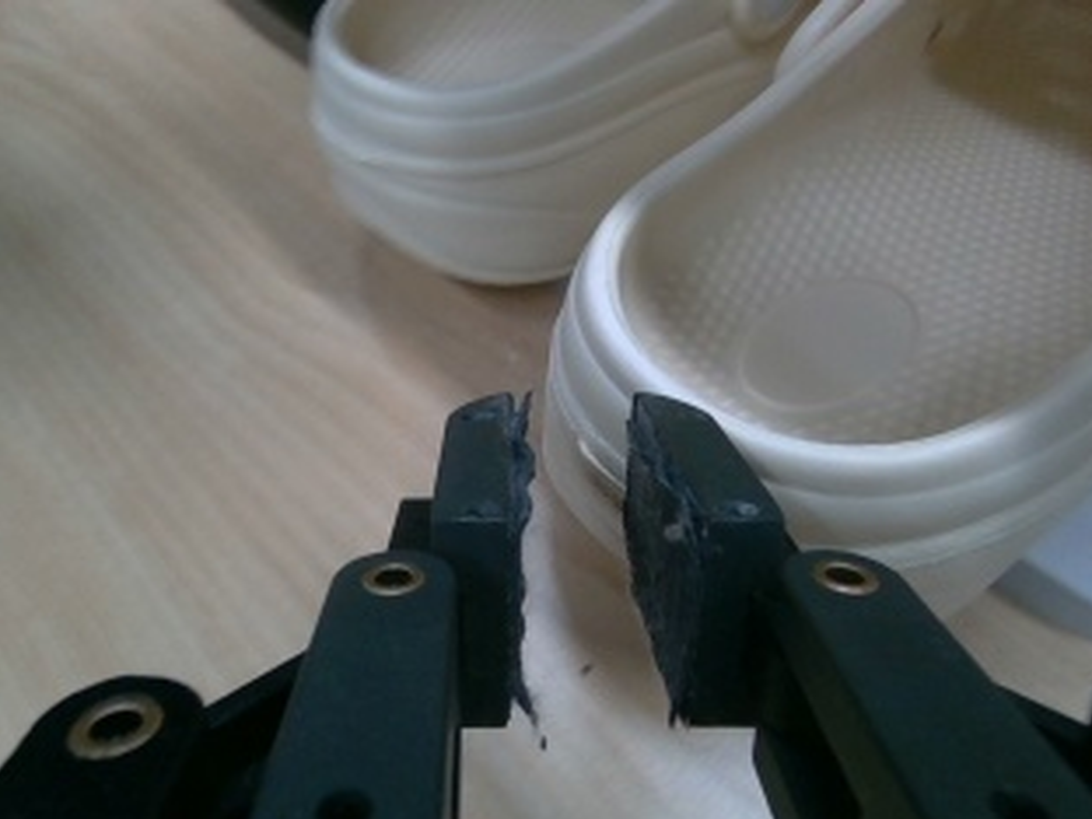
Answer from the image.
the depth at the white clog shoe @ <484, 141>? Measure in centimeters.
15.5

